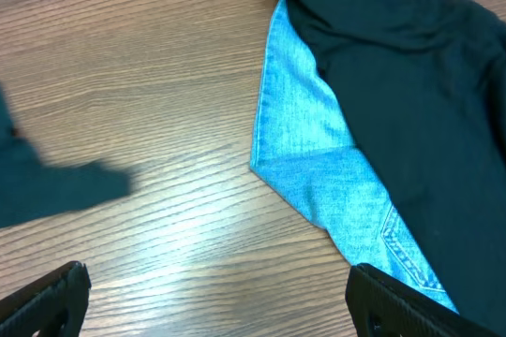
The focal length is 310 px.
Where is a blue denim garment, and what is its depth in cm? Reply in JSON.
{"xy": [332, 178], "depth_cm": 32.4}
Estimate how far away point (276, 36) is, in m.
0.372
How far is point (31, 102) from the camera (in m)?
0.364
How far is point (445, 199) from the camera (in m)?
0.311
